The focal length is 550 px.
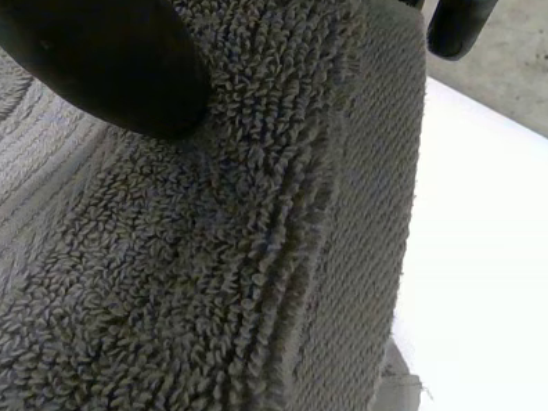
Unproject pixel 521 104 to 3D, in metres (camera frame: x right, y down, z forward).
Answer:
(0.285, -0.117, 0.645)

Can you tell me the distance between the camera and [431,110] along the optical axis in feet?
1.926

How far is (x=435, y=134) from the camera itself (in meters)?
0.533

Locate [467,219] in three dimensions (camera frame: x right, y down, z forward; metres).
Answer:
(0.147, 0.010, 0.429)

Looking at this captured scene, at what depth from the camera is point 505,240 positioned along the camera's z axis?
424mm

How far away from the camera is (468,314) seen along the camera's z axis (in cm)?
35.0

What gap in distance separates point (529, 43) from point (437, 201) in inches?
11.91

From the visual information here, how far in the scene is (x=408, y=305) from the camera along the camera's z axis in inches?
13.35

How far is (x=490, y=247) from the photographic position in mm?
410

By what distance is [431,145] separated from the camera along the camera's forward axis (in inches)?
20.00

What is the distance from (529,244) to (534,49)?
29.5 cm

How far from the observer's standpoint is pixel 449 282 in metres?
0.366

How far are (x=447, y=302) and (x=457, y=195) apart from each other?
126mm

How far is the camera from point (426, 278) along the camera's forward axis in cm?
36.2

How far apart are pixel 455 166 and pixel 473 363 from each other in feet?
0.702

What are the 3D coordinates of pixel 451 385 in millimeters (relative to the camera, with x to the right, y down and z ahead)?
(95, 97, 305)
